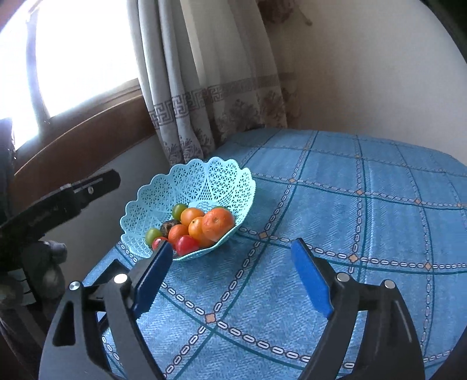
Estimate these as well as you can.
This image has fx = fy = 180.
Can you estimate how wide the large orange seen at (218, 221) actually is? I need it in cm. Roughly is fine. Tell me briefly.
The large orange seen at (218, 221) measures 4 centimetres across.

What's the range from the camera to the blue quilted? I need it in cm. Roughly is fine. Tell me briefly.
Along the camera's viewing axis, the blue quilted is 22 centimetres out.

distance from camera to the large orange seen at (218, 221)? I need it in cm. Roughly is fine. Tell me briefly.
The distance between the lens and the large orange seen at (218, 221) is 19 centimetres.

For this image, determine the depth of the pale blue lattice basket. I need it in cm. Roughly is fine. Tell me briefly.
The depth of the pale blue lattice basket is 34 centimetres.

